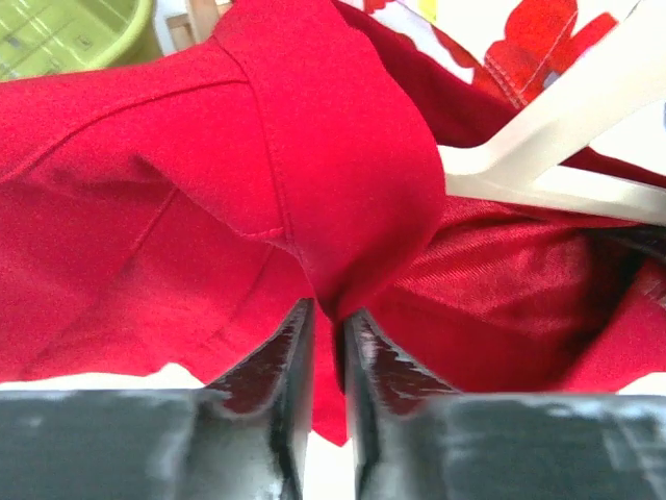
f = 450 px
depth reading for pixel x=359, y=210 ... 5 inches
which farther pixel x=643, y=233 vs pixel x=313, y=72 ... pixel x=643, y=233
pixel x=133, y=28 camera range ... 12 inches
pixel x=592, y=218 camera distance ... 6 inches
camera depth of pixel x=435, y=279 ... 7 inches
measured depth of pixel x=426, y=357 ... 7 inches
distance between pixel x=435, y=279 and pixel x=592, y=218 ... 2 inches
